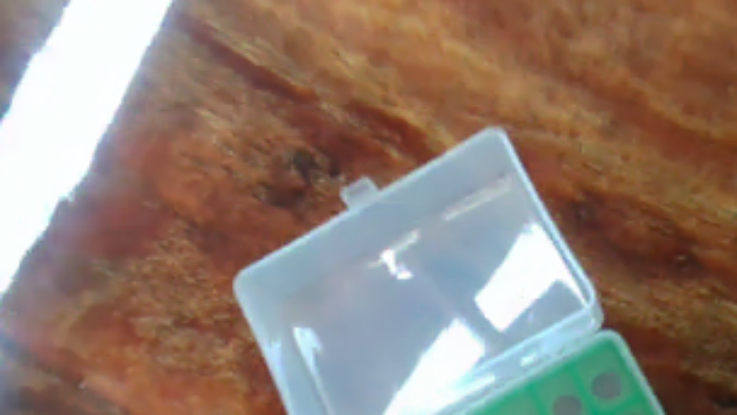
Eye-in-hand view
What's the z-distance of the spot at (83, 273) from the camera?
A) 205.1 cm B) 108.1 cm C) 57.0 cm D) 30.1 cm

C)

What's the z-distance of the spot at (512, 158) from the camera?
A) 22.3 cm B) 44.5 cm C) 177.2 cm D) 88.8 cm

B)

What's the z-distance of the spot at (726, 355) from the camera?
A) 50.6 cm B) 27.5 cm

A)

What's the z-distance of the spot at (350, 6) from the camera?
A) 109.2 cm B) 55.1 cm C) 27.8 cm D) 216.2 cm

B)

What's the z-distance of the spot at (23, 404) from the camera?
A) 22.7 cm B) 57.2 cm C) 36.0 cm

B)

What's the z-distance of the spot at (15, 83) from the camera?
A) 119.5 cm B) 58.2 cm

B)

